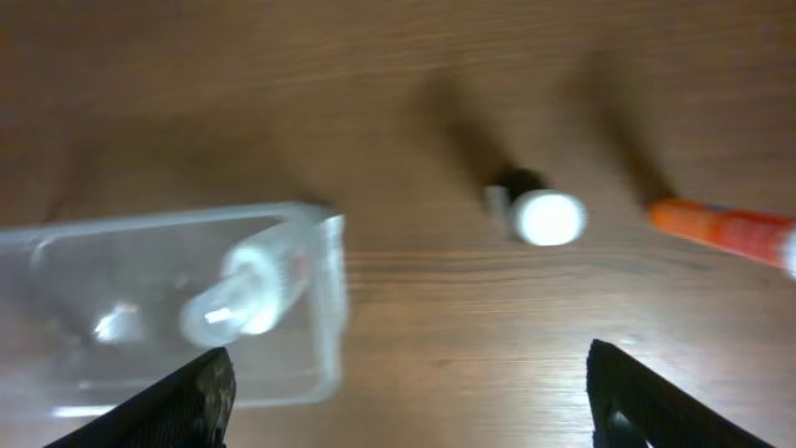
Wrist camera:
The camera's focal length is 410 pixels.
Query: how far is the container near (103, 278) in front of gripper along the direction its pointing
Roughly is fine.
Result: Around 243mm
Query: how far sideways is the orange tube from the tool tip
Roughly is fine.
Result: Right: 200mm
Query: Tell me how much farther the gripper must advance to line up with the orange tube. Roughly is fine.
Result: Around 132mm
Query: Where's the container near (103, 278) relative to the claw, left or right?
Result: Left
